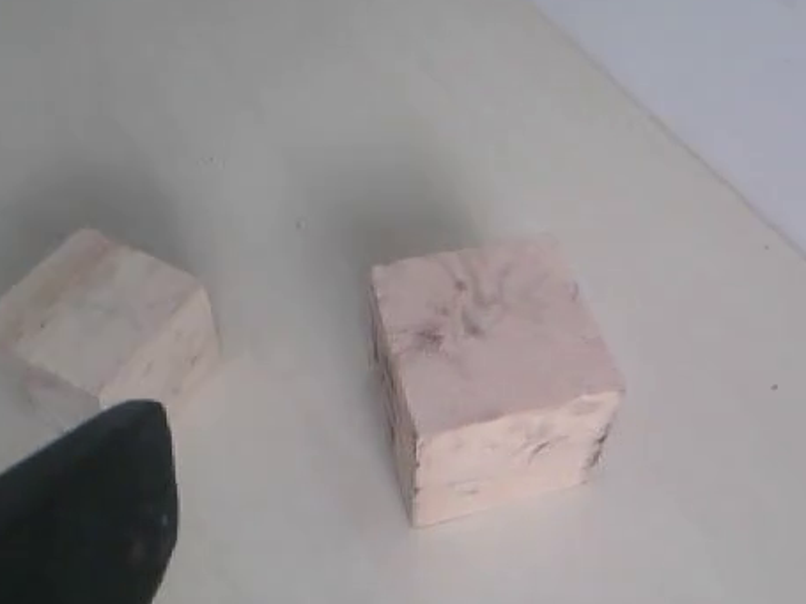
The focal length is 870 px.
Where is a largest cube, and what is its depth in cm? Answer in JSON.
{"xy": [489, 348], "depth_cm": 31.9}
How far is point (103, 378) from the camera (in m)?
0.315
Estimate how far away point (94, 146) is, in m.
0.476
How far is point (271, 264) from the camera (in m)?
0.437
